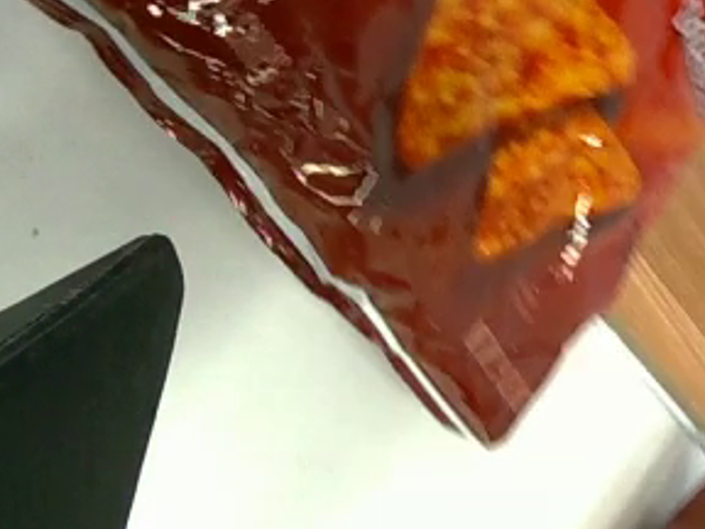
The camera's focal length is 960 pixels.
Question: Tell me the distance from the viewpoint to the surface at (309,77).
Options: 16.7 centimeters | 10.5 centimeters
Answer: 16.7 centimeters

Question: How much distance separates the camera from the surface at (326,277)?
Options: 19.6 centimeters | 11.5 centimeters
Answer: 19.6 centimeters

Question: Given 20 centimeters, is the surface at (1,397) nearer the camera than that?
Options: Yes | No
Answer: Yes

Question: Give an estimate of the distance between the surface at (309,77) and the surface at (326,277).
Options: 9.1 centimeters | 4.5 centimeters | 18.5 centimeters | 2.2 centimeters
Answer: 4.5 centimeters

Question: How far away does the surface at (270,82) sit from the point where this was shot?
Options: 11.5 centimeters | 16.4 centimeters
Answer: 16.4 centimeters

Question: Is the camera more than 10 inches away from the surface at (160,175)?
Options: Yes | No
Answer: No

